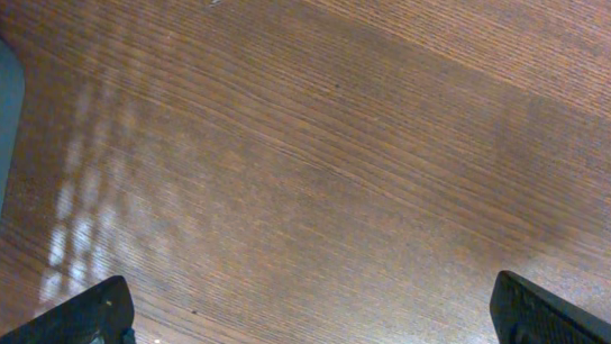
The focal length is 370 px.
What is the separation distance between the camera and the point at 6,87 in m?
0.257

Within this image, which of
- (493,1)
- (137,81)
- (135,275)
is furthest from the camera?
(135,275)

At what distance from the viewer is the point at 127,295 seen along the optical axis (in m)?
0.094

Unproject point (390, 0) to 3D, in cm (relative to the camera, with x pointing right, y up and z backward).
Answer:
(5.6, 11.4, -23.8)

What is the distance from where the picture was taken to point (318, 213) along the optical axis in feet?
0.863

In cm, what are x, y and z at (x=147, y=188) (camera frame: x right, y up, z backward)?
(-11.7, -1.2, -27.4)

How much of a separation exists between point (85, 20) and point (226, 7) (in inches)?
4.08

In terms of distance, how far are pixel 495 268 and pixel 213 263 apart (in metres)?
0.205

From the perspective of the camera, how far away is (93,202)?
0.918 ft

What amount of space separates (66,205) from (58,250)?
3.7 centimetres

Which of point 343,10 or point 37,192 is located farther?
point 37,192

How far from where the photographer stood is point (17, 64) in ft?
0.872

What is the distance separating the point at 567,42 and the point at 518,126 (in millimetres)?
62

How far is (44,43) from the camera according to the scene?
10.50 inches

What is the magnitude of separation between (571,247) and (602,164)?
0.061 metres

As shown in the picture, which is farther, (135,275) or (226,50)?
(135,275)

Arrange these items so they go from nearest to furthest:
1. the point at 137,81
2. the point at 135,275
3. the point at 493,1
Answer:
the point at 493,1 → the point at 137,81 → the point at 135,275

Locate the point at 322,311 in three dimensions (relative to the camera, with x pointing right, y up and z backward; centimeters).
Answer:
(1.3, -10.4, -27.3)

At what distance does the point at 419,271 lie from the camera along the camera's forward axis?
26.2 centimetres

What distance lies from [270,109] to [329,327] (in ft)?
0.548

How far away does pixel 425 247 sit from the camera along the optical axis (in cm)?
25.9

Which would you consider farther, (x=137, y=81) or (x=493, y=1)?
(x=137, y=81)

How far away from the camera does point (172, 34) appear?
25.6 cm
